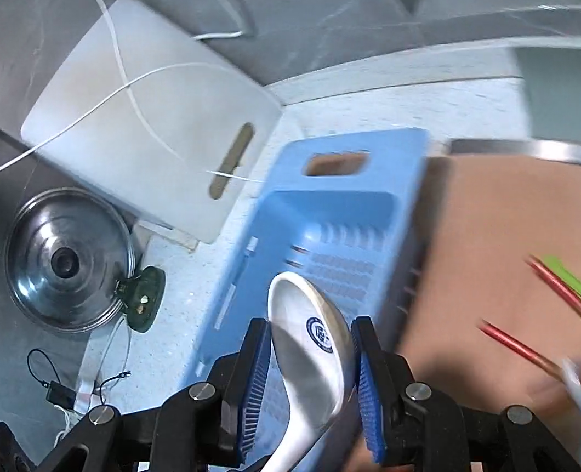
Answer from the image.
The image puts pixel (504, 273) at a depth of 20.7 cm.
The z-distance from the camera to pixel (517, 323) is 18.6 cm.
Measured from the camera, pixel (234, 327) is 34.4 cm away.
